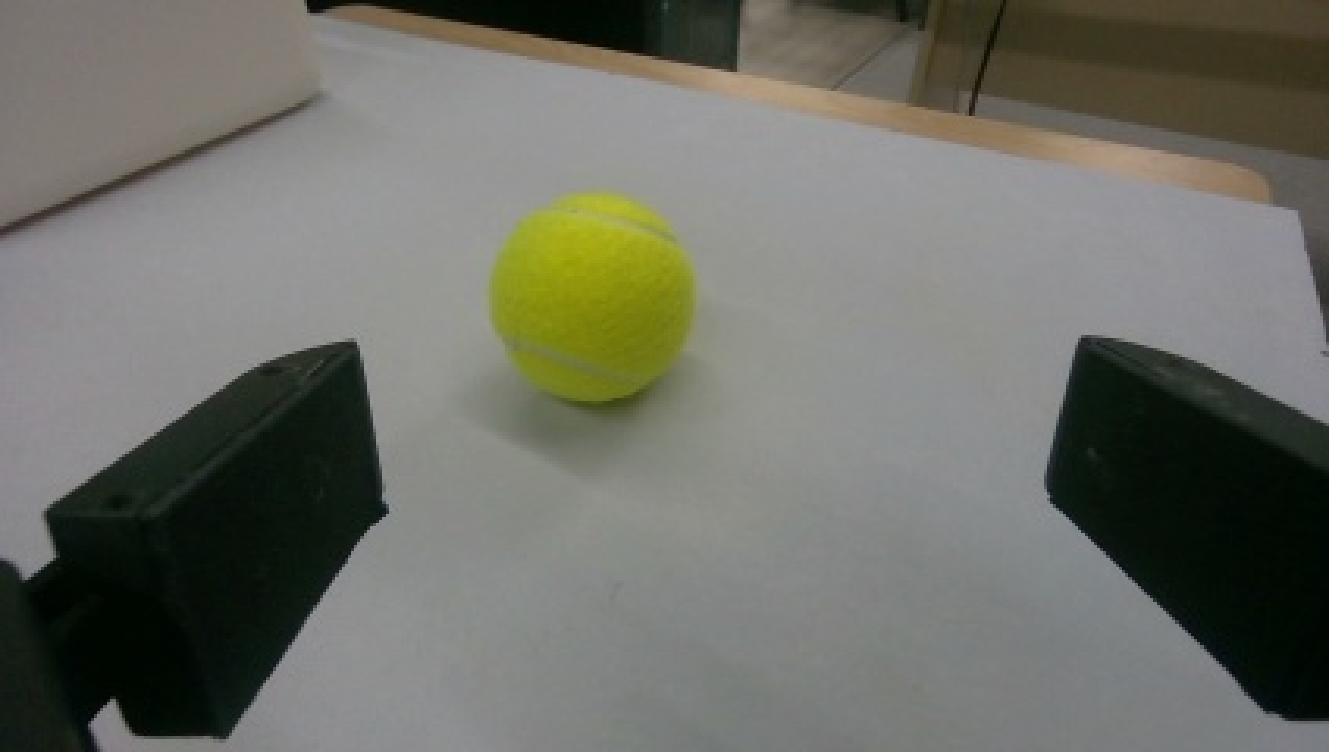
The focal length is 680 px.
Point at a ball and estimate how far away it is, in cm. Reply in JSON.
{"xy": [590, 296], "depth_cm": 19.6}
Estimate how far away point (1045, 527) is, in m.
0.20
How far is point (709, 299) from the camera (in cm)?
28.2
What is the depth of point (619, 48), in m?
1.57
